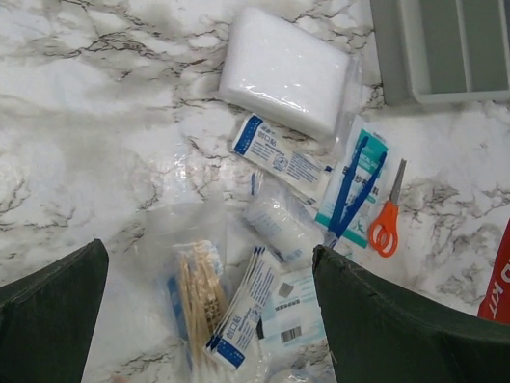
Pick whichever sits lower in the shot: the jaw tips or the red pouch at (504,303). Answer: the red pouch at (504,303)
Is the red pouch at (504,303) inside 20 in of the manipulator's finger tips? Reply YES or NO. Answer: YES
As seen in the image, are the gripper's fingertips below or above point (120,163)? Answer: below
